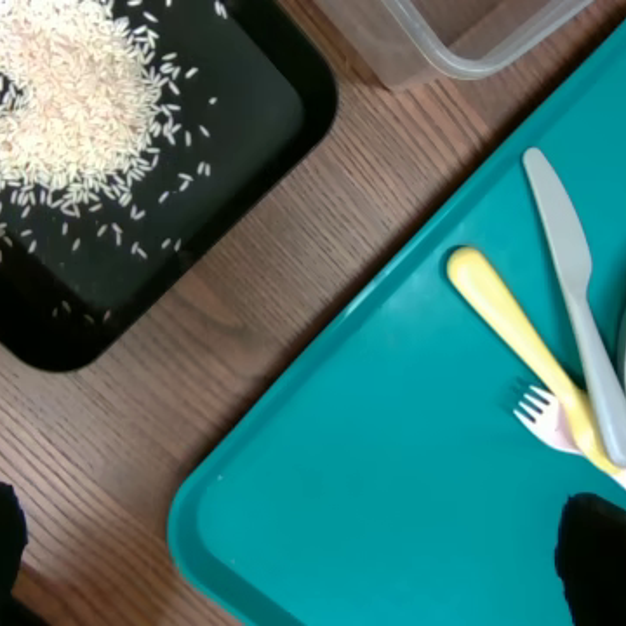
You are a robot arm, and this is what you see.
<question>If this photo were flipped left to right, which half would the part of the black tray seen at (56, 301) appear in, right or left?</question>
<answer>right</answer>
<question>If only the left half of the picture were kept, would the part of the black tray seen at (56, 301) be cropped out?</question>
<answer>no</answer>
